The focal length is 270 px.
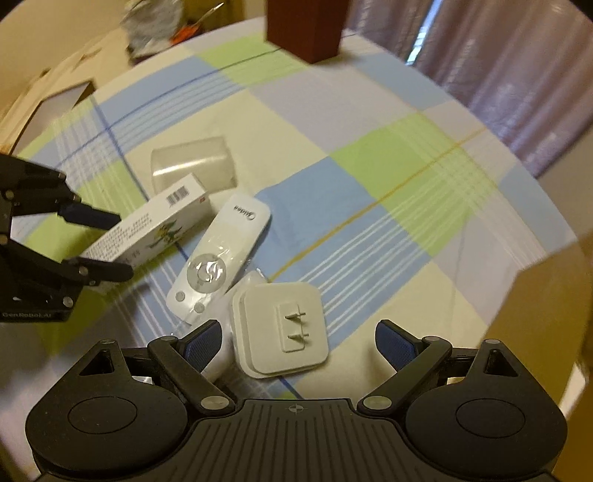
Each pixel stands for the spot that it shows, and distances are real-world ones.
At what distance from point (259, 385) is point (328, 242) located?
130mm

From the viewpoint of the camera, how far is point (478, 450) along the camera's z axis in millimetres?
35

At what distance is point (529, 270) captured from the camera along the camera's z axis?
221 mm

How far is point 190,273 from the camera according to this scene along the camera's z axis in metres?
0.20

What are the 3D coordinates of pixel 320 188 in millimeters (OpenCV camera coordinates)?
(24, -64, 255)

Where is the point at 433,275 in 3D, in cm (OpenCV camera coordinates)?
(12.7, 1.7, 23.4)

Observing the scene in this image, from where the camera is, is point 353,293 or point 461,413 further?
point 353,293

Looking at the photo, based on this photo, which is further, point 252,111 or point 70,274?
point 252,111

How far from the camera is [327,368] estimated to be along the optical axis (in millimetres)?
199

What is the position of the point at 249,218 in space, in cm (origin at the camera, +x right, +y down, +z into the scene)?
(-3.7, -3.1, 22.2)

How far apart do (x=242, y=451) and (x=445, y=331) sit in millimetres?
228

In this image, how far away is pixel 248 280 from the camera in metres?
0.20

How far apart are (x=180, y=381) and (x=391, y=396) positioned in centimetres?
5.5

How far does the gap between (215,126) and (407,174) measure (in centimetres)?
21.6

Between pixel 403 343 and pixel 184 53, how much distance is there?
1.570 ft

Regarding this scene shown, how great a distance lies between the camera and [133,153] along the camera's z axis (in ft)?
0.83

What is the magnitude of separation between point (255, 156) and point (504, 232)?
29.8 cm

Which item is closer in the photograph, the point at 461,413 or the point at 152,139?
the point at 461,413

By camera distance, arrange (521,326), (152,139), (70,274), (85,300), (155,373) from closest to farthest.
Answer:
(155,373) < (70,274) < (521,326) < (85,300) < (152,139)

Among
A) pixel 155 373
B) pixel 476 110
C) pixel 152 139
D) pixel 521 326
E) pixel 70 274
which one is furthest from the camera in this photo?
pixel 476 110

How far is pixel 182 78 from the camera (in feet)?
1.00

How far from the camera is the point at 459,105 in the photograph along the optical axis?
1.131ft

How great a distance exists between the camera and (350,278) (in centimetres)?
22.6
